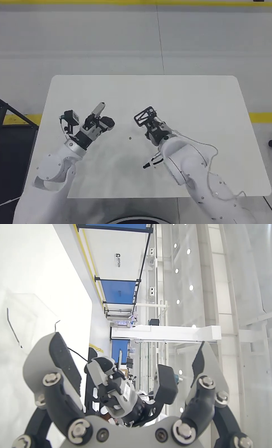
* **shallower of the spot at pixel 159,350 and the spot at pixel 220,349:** the spot at pixel 220,349
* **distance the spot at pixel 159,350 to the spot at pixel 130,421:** 5.84 metres
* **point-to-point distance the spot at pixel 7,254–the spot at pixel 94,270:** 3.19 metres
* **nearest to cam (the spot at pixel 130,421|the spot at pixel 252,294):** the spot at pixel 130,421
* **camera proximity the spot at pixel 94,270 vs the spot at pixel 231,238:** the spot at pixel 94,270
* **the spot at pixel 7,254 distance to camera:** 0.20 metres
